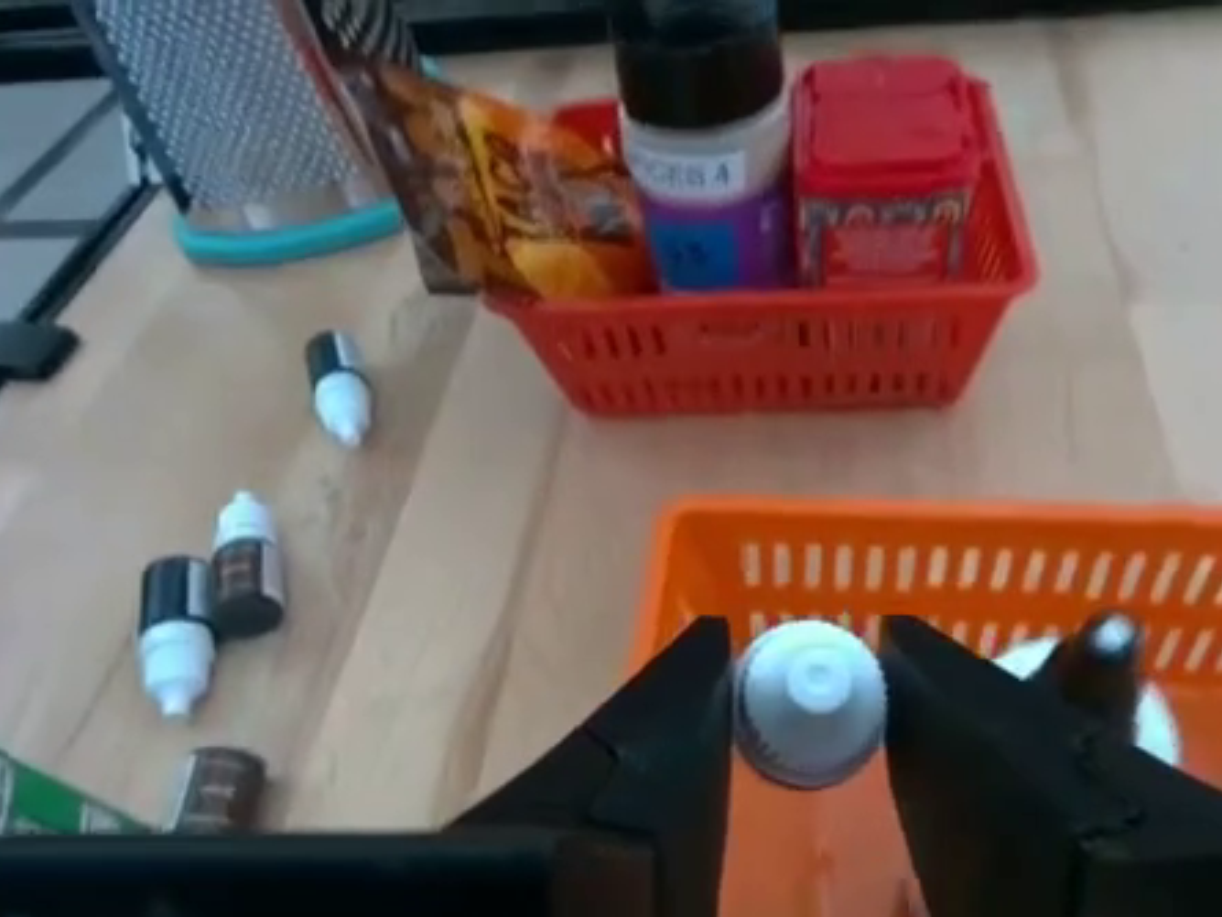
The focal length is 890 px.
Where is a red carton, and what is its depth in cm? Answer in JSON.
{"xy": [891, 166], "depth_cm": 22.7}
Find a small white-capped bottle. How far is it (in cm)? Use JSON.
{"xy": [808, 698], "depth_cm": 9.2}
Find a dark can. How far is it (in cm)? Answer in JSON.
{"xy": [698, 113], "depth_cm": 22.7}
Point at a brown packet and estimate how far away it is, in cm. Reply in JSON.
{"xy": [495, 188], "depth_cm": 25.3}
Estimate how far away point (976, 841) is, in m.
0.076
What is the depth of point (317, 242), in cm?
37.1
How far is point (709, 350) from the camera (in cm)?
26.3
